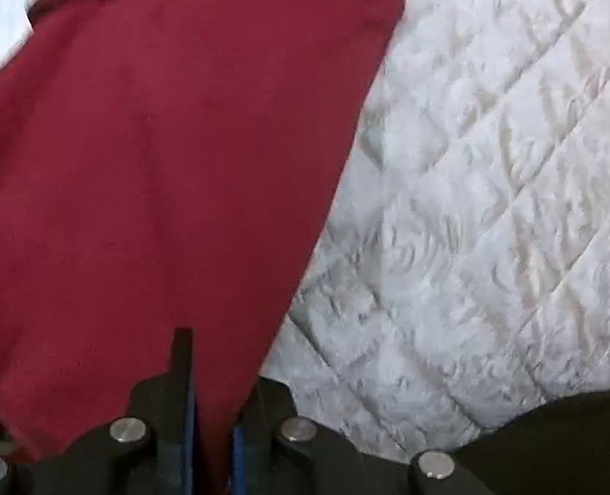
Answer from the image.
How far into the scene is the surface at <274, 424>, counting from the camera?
0.08 meters

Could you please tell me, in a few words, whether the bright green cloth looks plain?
The cloth is dark red, though plain.

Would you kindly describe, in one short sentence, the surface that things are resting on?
The surface is covered with a white or light grey quilted fabric.

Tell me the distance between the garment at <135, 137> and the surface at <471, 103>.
0.16 meters

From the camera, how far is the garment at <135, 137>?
0.21 meters

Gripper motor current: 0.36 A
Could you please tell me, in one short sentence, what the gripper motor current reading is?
The gripper motor current is 0.36 A.

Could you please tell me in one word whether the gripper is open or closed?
Closed

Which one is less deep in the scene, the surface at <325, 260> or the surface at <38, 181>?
the surface at <325, 260>

